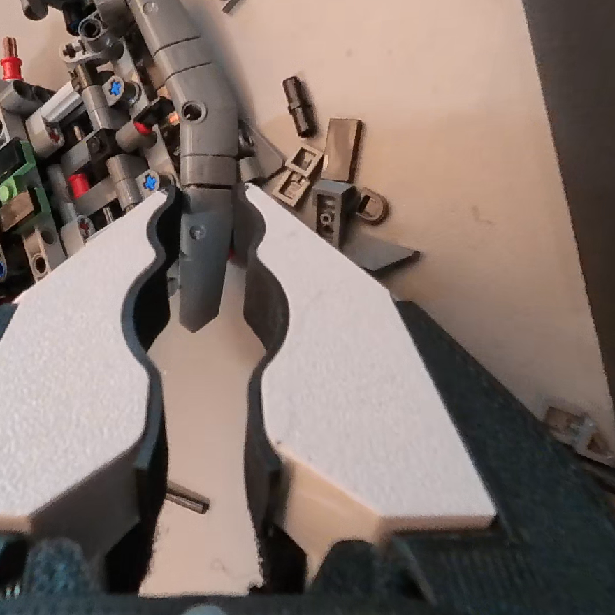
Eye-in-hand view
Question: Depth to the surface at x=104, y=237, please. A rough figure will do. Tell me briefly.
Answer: 105mm from the camera.

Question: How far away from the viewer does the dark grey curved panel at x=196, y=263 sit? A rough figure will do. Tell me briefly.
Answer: Its depth is about 144mm.

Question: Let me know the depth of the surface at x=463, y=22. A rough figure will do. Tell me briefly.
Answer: Close to 133mm.

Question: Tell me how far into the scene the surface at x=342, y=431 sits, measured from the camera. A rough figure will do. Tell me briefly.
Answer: It's 76mm away.

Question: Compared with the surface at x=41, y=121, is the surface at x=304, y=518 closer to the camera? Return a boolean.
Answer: true

